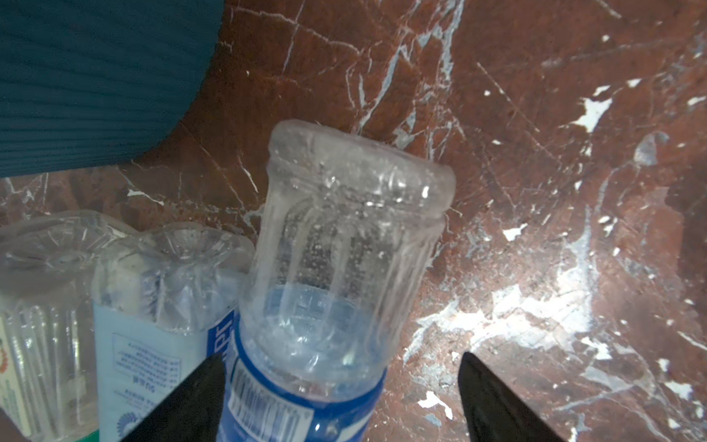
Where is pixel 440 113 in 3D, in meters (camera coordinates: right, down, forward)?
(0.036, -0.042, 0.118)

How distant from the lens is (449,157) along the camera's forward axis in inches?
4.77

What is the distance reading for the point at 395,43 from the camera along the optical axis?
0.381ft

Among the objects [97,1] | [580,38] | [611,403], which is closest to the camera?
[97,1]

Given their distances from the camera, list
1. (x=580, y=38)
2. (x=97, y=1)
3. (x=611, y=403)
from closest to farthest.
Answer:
(x=97, y=1) < (x=580, y=38) < (x=611, y=403)

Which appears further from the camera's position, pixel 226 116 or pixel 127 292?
pixel 226 116

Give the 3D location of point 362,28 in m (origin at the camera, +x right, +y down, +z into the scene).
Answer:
(0.004, -0.077, 0.117)

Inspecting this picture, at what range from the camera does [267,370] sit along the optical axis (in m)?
0.086

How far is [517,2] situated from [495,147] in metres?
0.050

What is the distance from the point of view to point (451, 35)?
11.1cm

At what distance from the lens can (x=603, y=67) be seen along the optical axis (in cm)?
10.4

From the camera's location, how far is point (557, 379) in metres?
0.131

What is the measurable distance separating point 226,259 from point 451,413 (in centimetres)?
13.1

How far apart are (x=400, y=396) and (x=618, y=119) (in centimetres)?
14.7

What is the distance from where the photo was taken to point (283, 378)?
0.085 metres

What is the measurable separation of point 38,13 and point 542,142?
166mm

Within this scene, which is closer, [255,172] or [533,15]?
[533,15]

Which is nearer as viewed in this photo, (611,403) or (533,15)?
(533,15)

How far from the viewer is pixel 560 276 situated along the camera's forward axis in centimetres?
12.2

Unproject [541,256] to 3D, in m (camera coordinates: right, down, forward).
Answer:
(0.078, 0.014, 0.122)

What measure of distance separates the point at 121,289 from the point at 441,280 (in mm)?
132

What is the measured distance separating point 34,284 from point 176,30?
0.111 meters

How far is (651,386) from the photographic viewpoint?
0.405 feet
